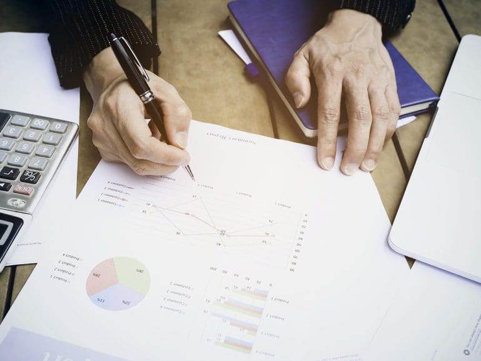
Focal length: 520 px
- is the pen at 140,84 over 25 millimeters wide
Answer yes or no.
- no
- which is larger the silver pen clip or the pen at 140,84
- the pen
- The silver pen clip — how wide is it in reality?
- about 4 millimeters
